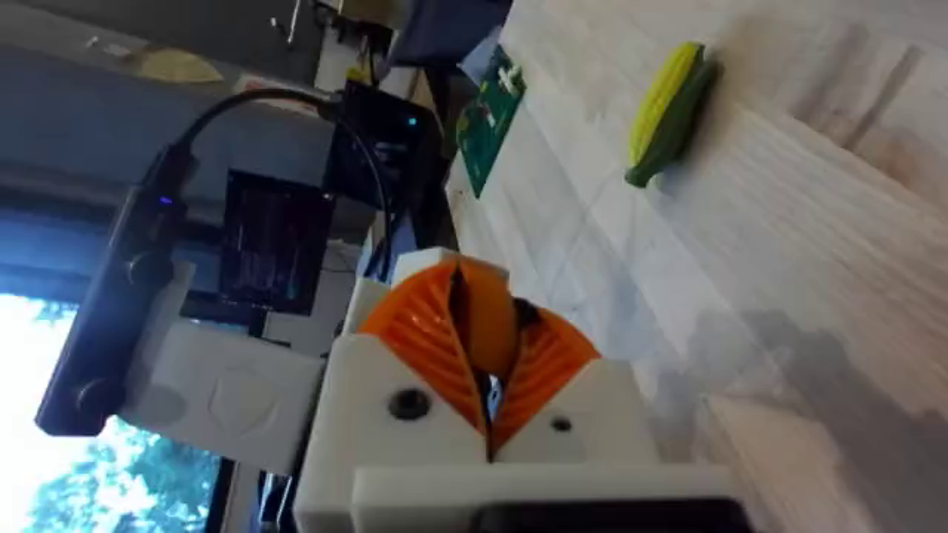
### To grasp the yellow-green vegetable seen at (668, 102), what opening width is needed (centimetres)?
about 3.7cm

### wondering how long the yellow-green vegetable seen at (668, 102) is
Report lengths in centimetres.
about 9.1cm

